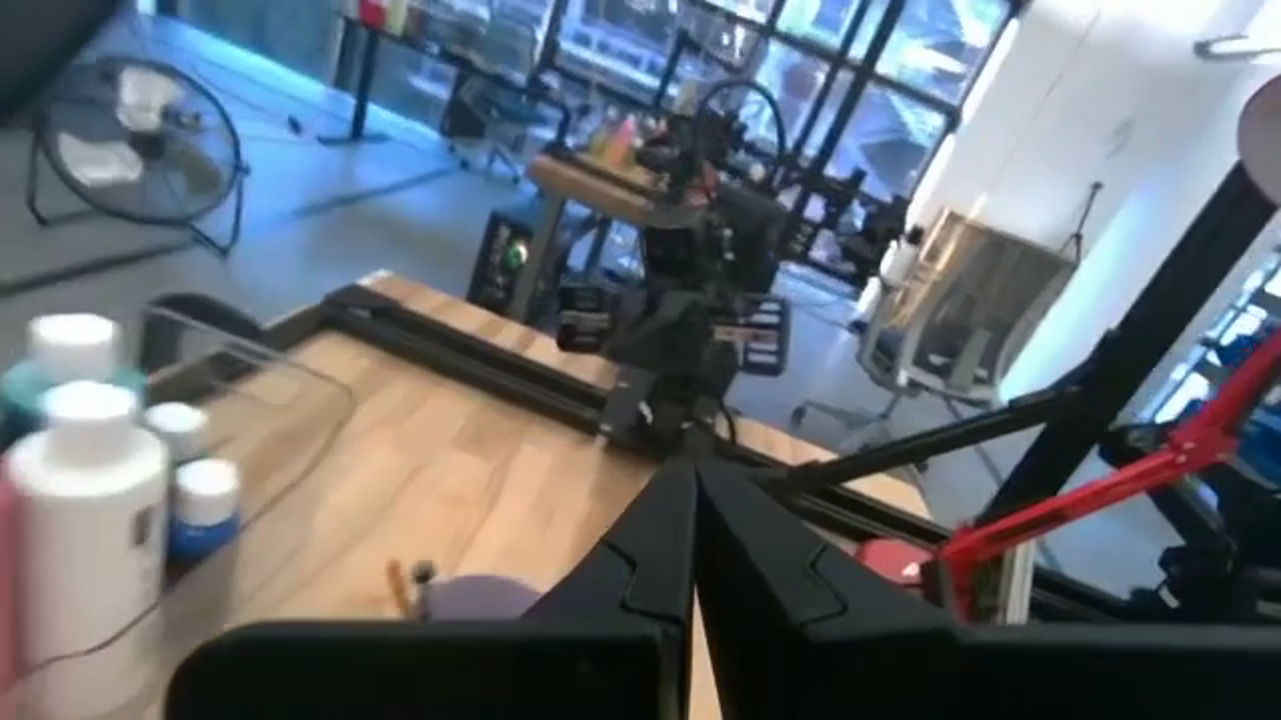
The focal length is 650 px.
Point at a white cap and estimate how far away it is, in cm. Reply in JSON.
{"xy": [207, 487], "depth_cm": 31.0}
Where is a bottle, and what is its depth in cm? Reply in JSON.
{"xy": [91, 463], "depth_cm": 24.7}
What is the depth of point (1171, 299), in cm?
55.2
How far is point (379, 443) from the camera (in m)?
0.55
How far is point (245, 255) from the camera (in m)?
2.52
